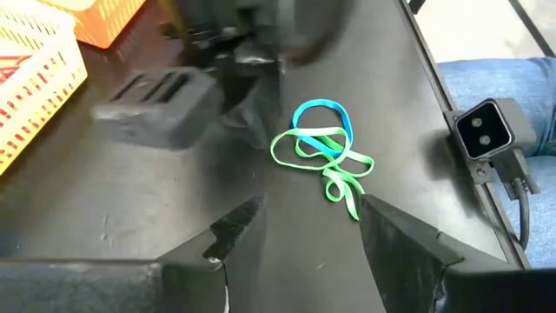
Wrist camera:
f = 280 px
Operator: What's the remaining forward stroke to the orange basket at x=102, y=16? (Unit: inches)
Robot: 6.6 inches
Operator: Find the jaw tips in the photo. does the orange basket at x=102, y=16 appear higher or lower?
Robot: Higher
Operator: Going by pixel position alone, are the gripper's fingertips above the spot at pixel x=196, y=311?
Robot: Yes
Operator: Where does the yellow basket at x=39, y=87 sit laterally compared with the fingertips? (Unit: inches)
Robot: Left 7.4 inches
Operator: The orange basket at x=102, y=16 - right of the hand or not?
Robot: No
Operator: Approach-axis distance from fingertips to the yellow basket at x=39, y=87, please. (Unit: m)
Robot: 0.112 metres
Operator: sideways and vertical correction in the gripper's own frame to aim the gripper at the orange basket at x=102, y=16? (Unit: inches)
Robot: Left 6.4 inches, then up 3.5 inches
